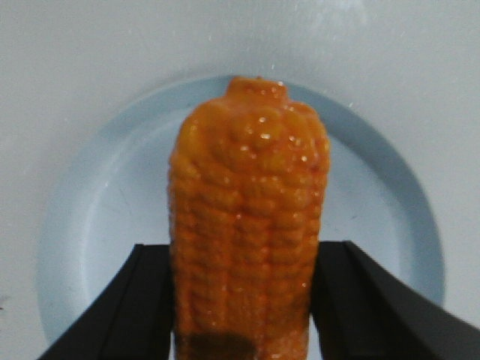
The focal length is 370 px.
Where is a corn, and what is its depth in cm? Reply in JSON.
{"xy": [250, 163], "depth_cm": 8.6}
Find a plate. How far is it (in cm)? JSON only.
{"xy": [107, 206], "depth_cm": 18.6}
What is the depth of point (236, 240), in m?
0.090
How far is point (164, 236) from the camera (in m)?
0.185
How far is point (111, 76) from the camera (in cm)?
18.8
